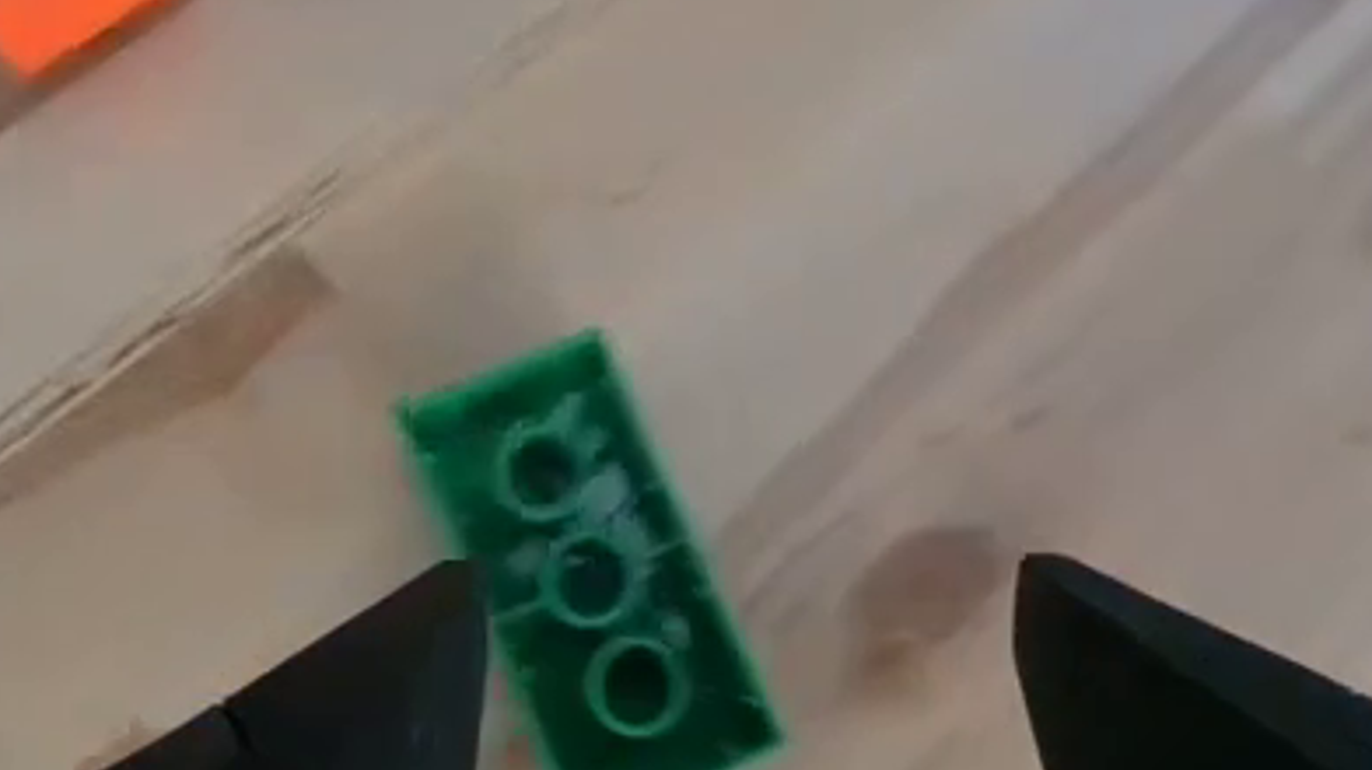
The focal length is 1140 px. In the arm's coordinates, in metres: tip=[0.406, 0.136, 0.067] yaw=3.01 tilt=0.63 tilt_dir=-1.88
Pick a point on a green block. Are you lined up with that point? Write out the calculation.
Green block: at (621, 652)
Spot straight below the gripper: (688, 633)
Offset right in the picture ≈ -0.009 m
Offset up in the picture ≈ -0.003 m
Picture right, in the arm's axes = (cos(yaw), sin(yaw)) = (cos(3.01), sin(3.01)) = (-0.991, 0.131)
Picture up, in the arm's axes = (-sin(yaw), cos(yaw)) = (-0.131, -0.991)
Move = offset right × picture right + offset up × picture up = -0.009 × (-0.991, 0.131) + (-0.003) × (-0.131, -0.991) = (0.009, 0.002) m
New position = tip + move = (0.406, 0.136) + (0.009, 0.002) = (0.415, 0.138) m
Length of the move = √(0.009² + 0.002²) = 0.009 m
Lined up (within 0.02 m)? 0.009 < 0.02, so yes
